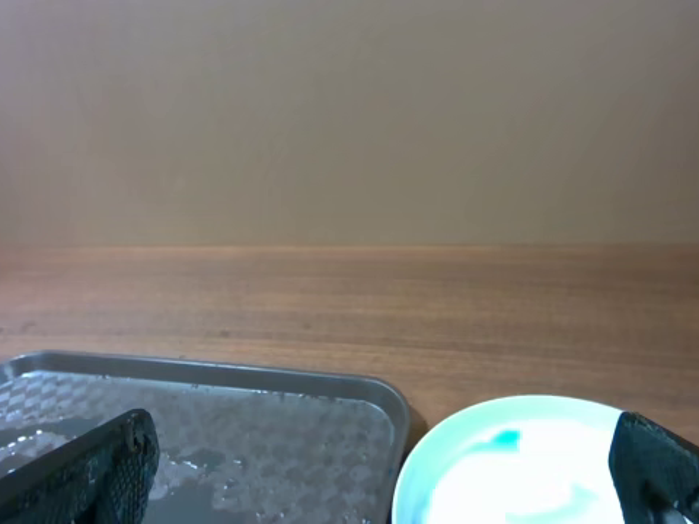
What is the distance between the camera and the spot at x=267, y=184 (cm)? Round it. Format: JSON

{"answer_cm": 65}

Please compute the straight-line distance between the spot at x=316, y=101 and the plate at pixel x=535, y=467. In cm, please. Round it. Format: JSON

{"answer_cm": 47}

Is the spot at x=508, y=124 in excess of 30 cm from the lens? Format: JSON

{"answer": true}

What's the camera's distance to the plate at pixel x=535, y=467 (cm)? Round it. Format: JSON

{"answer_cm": 29}

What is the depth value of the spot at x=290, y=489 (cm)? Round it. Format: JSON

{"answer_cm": 31}

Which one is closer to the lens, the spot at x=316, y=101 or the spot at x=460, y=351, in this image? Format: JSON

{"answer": "spot at x=460, y=351"}

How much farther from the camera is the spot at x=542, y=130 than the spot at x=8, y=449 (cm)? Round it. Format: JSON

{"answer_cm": 15}

